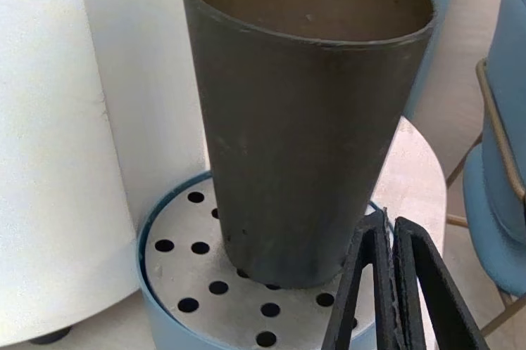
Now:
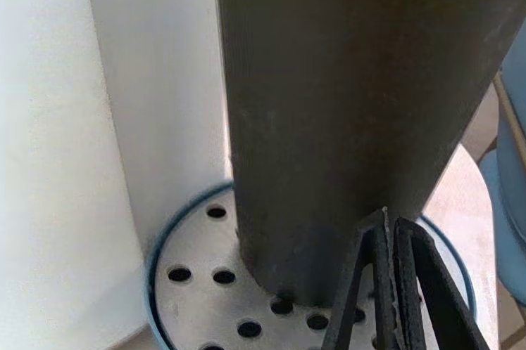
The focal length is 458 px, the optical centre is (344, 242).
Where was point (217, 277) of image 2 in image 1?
[194, 247]
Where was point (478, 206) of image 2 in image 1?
[432, 192]
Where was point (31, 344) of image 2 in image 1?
[47, 297]
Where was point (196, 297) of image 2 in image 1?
[177, 263]
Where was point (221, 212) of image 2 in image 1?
[200, 197]
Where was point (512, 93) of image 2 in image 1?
[495, 90]
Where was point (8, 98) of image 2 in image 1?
[35, 104]
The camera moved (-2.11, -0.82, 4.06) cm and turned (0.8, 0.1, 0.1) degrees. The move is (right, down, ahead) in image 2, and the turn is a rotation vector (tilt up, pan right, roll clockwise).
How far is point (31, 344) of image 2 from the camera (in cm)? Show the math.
Same point in image 1: (47, 297)
Lens distortion: small
Without the rotation = (47, 297) rotated by (-0.8, -0.1, -0.1) degrees = (45, 304)
Shift in y = 304 − 344 = -40 px
Pixels from centre = 304 − 242 = 62 px
Depth = (focal length × move down − pixels from centre × move ahead) ÷ shift = (458 × (-0.82) − 62 × 4.06) ÷ (-40) = (-375.56 − 251.72) ÷ (-40) = -627.28 ÷ (-40) = 15.7 cm
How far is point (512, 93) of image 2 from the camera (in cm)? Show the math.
Same point in image 1: (495, 90)
Lens distortion: small
Without the rotation = (495, 90) rotated by (-0.8, -0.1, -0.1) degrees = (493, 97)
Shift in x = 493 − 512 = -19 px
Pixels from centre = 493 − 344 = 149 px
Depth = (focal length × move right − pixels from centre × move ahead) ÷ shift = (458 × (-2.11) − 149 × 4.06) ÷ (-19) = (-966.38 − 604.94) ÷ (-19) = -1571.32 ÷ (-19) = 82.7 cm
